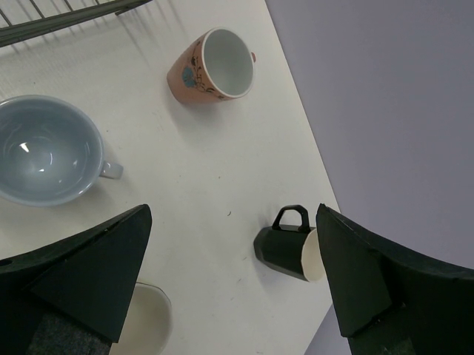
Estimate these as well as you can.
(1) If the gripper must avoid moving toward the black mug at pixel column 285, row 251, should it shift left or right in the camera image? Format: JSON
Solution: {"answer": "left"}
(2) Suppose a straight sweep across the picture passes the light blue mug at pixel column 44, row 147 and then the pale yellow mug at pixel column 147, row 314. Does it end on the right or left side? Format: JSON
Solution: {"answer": "right"}
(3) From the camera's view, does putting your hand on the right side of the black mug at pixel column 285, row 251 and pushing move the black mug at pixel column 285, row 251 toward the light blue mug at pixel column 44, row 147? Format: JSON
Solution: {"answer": "yes"}
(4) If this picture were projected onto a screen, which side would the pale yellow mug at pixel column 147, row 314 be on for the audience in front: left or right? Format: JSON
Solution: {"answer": "left"}
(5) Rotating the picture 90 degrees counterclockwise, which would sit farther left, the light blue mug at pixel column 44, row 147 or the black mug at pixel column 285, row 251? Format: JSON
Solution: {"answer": "the light blue mug"}
